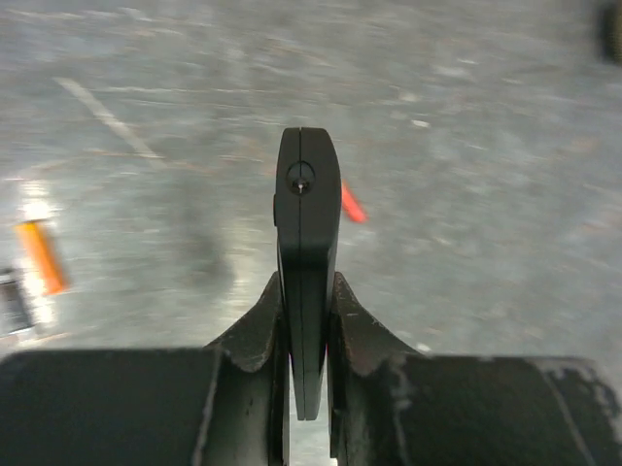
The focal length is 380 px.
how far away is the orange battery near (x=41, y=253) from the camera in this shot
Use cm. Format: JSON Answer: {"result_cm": 21.4}
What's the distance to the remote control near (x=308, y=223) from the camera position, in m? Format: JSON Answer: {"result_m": 0.076}
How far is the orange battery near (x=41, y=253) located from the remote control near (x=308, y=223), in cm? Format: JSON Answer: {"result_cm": 20.8}
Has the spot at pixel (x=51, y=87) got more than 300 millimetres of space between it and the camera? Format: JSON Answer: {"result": false}
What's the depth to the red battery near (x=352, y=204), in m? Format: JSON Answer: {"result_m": 0.295}
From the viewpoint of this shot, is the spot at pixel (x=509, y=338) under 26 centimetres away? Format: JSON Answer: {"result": false}
